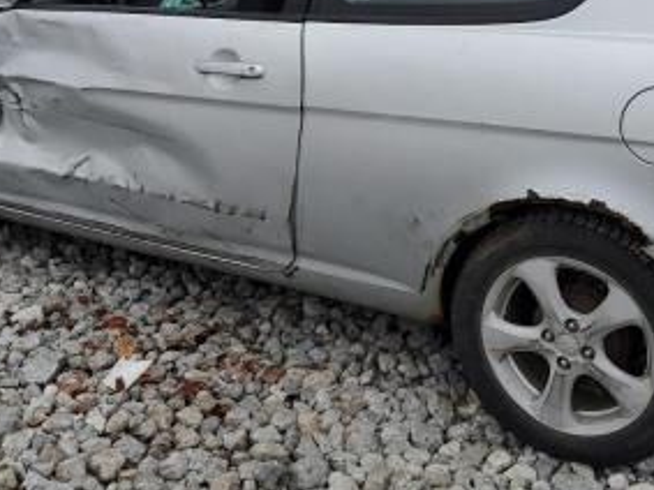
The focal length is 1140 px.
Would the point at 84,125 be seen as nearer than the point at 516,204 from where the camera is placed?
No

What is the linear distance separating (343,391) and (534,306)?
2.40 feet

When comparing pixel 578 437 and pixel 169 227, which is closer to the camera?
pixel 578 437

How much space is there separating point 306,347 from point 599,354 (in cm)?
115

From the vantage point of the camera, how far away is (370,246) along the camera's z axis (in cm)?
327

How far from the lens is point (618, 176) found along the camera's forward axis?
9.04ft

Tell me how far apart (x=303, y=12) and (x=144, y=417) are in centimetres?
129

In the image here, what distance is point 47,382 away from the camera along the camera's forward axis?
3.72m

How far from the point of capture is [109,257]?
4.51m

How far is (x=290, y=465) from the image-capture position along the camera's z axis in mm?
3248

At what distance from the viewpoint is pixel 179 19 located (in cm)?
352

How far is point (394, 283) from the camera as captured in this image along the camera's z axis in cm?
329

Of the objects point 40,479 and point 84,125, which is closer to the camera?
point 40,479

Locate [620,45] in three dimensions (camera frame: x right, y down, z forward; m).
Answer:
(0.72, -0.49, 2.74)

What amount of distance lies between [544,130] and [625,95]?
22 cm

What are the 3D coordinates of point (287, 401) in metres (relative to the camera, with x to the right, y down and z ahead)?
(-0.12, 0.47, 3.55)

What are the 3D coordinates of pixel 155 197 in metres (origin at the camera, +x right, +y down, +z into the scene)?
(-0.54, -0.15, 3.70)

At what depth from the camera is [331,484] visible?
3161 mm

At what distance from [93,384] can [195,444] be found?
1.63ft

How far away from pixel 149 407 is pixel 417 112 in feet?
4.13

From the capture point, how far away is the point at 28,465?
3309 millimetres
